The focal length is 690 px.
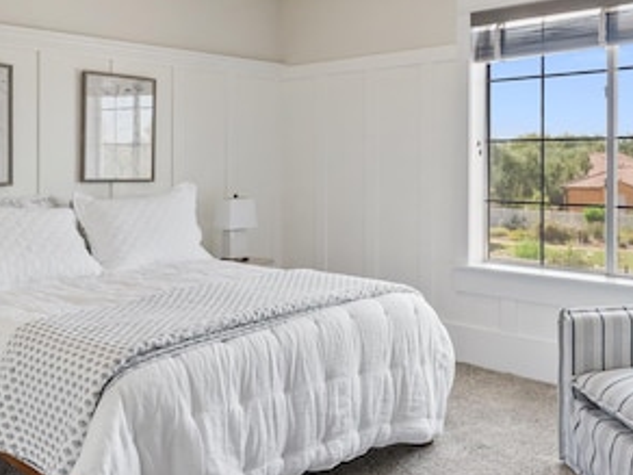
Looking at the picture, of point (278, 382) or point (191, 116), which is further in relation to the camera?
point (191, 116)

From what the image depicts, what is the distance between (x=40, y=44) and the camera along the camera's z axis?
3.89 m

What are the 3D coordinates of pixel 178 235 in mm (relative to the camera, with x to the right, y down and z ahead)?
(-805, -22, 4042)

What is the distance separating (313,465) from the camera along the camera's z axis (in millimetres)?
2679

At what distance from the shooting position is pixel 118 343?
222cm

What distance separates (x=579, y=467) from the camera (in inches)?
115

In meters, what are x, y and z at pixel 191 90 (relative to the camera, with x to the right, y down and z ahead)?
(-0.87, -1.03, 4.73)

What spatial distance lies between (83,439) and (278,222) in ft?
11.3

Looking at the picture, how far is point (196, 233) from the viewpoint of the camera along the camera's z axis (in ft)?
13.7

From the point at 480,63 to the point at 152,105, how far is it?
2.13 metres

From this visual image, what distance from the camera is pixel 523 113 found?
168 inches

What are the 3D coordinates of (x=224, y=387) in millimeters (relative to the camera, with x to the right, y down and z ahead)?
(-308, 488, 2359)

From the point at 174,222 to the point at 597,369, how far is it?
2.35m

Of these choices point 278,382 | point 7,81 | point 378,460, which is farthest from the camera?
point 7,81

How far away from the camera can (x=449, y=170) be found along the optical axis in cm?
444

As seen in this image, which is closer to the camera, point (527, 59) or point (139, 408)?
point (139, 408)

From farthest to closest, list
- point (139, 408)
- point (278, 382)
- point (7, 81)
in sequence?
point (7, 81)
point (278, 382)
point (139, 408)

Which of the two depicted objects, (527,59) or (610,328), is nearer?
(610,328)

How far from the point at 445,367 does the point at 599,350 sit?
669mm

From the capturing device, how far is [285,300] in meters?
2.83

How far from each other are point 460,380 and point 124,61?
2.84m

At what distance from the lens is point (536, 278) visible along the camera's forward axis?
4.11m

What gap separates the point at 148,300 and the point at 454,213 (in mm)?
2284
